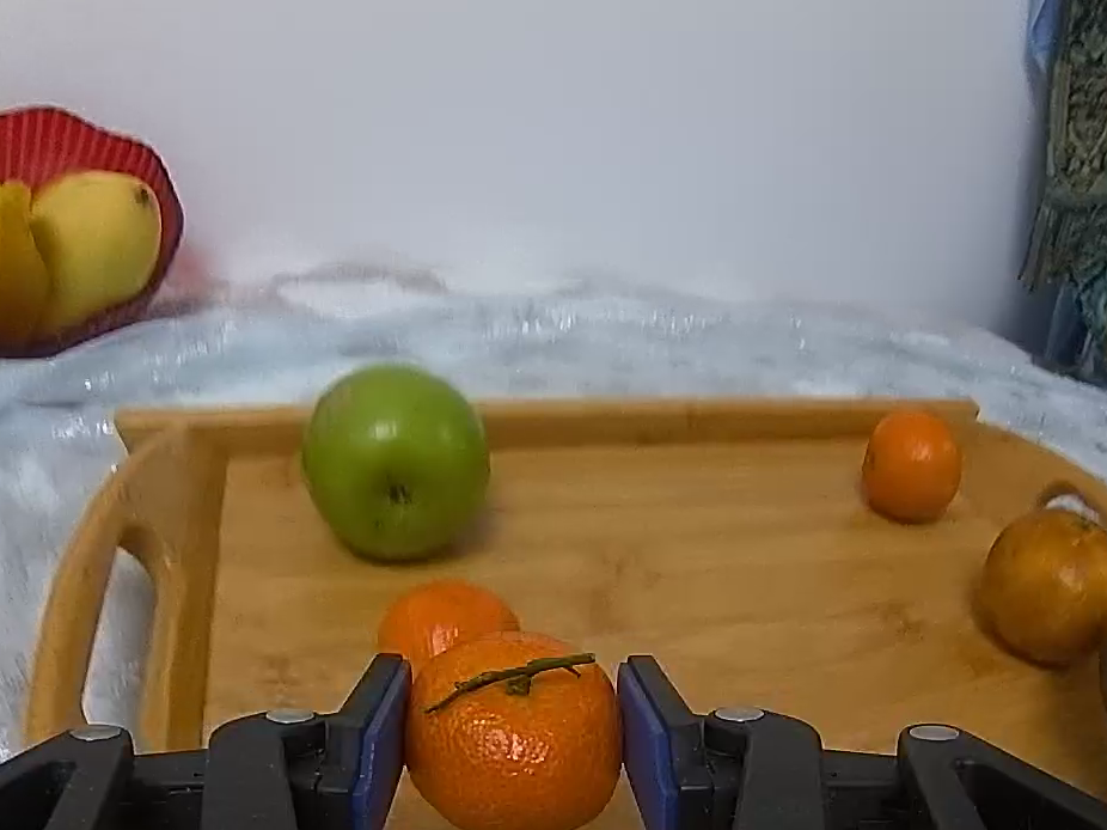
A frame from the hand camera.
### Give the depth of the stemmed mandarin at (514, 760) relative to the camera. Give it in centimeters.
Depth: 12.6 centimeters.

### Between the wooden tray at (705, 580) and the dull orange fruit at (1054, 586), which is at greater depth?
The wooden tray is deeper.

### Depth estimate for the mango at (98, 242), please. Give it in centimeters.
Maybe 41.3 centimeters.

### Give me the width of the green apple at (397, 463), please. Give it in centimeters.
About 5.7 centimeters, judging by the image.

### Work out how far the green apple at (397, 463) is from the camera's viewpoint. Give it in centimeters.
I'd say 25.6 centimeters.

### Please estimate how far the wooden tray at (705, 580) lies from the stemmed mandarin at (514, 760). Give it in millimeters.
~171 millimeters

